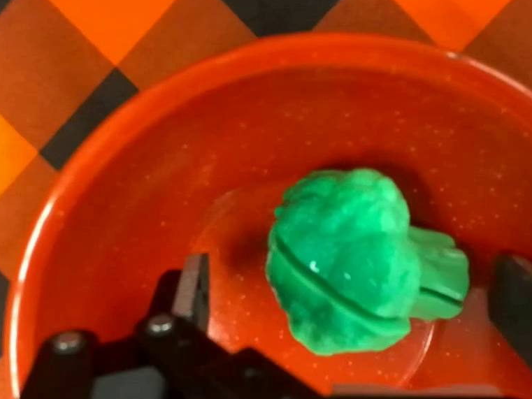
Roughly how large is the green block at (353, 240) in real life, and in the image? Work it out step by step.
True size ≈ 5.1 cm
Edge pixels: (321, 170), (400, 340)
Size in the image = √((400 - 321)² + (340 - 170)²) = 187 px
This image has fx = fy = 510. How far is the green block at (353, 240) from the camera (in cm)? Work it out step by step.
Distance from the camera = focal length · true size / size in the image = 510 · 5.1 / 187 = 13.9 cm
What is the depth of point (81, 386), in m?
0.095
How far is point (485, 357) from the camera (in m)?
0.166
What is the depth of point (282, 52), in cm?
12.0
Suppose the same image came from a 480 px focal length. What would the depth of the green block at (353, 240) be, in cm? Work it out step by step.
Distance from the camera = focal length · true size / size in the image = 480 · 5.1 / 187 = 13.1 cm
